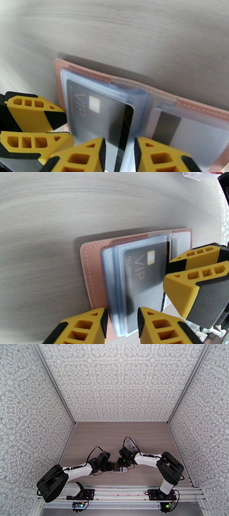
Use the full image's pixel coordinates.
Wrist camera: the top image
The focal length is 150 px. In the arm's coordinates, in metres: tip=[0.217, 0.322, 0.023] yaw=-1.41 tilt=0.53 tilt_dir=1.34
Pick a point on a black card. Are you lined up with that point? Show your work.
Black card: pixel (95, 114)
Where the gripper would land: (125, 143)
Error right in the image ≈ -0.022 m
Error up in the image ≈ 0.018 m
Image right, in the arm's axes = (cos(yaw), sin(yaw)) = (cos(-1.41), sin(-1.41)) = (0.160, -0.987)
Image up, in the arm's axes = (-sin(yaw), cos(yaw)) = (0.987, 0.160)
Move = error right × image right + error up × image up = -0.022 × (0.160, -0.987) + 0.018 × (0.987, 0.160) = (0.014, 0.025) m
New position = tip + move = (0.217, 0.322) + (0.014, 0.025) = (0.231, 0.347) m
Distance to move = √(0.014² + 0.025²) = 0.029 m
Lined up (within 0.02 m)? 0.029 ≥ 0.02, so no
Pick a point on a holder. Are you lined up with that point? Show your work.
Holder: pixel (209, 114)
Where the gripper would land: (125, 143)
Error right in the image ≈ 0.049 m
Error up in the image ≈ 0.028 m
Image right, in the arm's axes = (cos(yaw), sin(yaw)) = (cos(-1.41), sin(-1.41)) = (0.160, -0.987)
Image up, in the arm's axes = (-sin(yaw), cos(yaw)) = (0.987, 0.160)
Move = error right × image right + error up × image up = 0.049 × (0.160, -0.987) + 0.028 × (0.987, 0.160) = (0.035, -0.044) m
New position = tip + move = (0.217, 0.322) + (0.035, -0.044) = (0.252, 0.278) m
Distance to move = √(0.035² + (-0.044)²) = 0.056 m
Lined up (within 0.02 m)? 0.056 ≥ 0.02, so no
